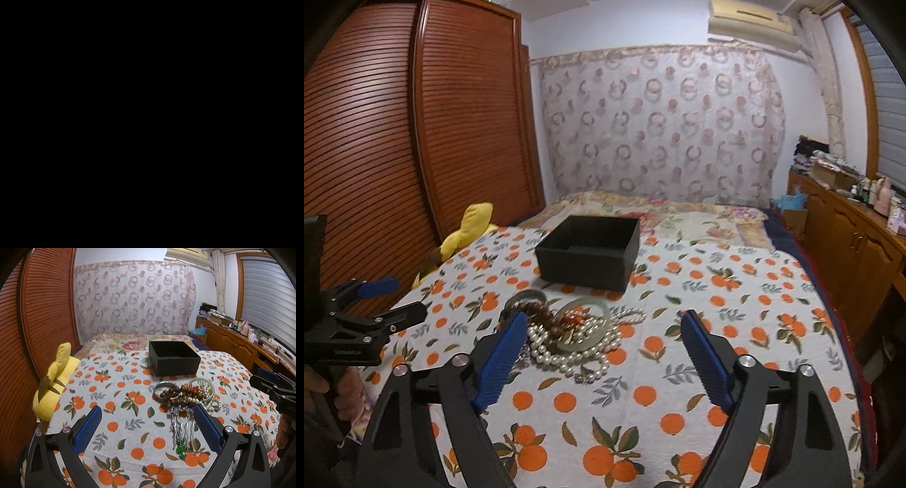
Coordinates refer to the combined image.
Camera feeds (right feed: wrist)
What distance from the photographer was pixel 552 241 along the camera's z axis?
35.7 cm

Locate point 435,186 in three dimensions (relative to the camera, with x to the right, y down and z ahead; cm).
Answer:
(-67.2, -26.9, 72.3)

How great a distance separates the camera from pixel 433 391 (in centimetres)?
5.3

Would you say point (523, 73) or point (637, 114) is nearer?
point (523, 73)

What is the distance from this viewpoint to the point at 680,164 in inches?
75.21

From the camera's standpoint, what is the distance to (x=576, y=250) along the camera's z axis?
413 millimetres

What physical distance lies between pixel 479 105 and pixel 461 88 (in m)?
0.147

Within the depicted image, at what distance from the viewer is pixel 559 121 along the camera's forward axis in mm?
2012

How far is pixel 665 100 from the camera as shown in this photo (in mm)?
1654

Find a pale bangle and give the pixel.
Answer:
[584, 326]

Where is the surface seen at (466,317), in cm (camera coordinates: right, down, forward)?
(-19.2, 9.0, 27.5)

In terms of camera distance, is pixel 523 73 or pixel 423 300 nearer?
pixel 423 300

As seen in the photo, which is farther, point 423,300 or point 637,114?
point 637,114

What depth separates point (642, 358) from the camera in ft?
0.704

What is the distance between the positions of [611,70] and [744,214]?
5.541 feet

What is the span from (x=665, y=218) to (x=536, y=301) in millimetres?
1049

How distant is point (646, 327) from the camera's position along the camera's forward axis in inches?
9.85

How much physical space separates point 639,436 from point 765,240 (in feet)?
3.626
